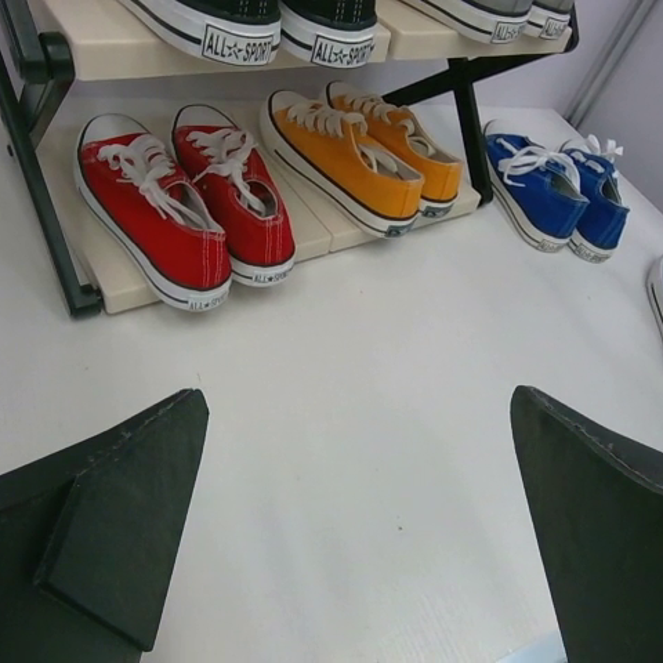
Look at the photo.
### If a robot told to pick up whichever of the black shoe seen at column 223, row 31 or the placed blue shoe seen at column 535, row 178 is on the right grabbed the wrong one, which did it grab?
the black shoe

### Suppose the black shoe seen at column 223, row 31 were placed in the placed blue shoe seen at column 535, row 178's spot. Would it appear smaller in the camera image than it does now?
yes

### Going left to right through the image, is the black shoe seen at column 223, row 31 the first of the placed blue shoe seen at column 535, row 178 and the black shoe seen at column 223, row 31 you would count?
yes

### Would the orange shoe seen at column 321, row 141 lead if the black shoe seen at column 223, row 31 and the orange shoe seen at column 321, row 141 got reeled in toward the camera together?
no

